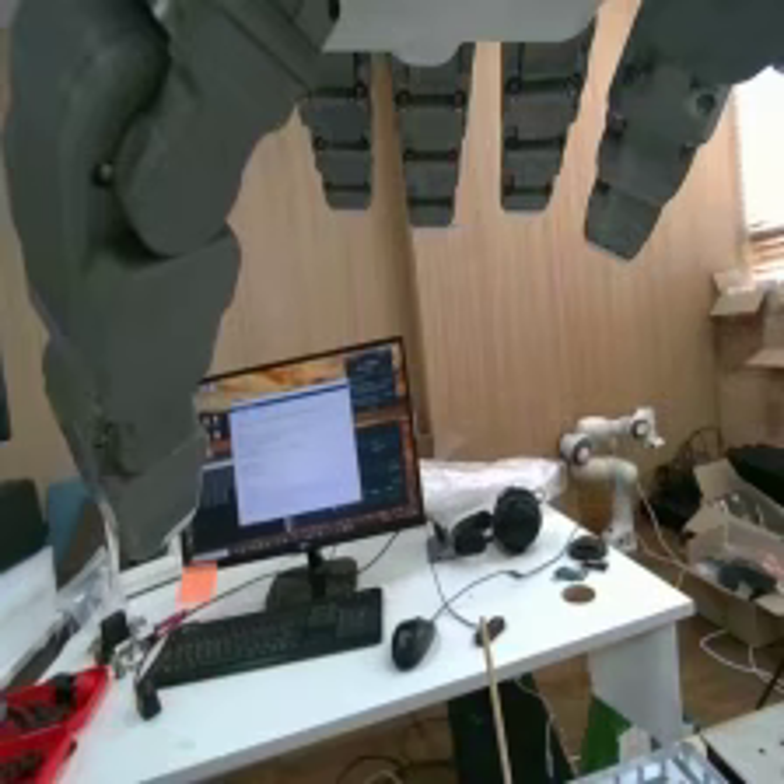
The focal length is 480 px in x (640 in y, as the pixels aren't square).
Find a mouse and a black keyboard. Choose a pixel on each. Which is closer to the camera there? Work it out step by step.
Mouse: pixel (411, 642), depth: about 77.4 cm
Black keyboard: pixel (253, 642), depth: about 88.5 cm
Compare the depths: 77.4 < 88.5
Closer to the camera: mouse
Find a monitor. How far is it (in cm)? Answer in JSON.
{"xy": [309, 456], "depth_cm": 105.5}
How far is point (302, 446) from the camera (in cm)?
105.7
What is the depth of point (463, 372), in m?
2.621
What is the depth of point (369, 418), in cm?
106.0
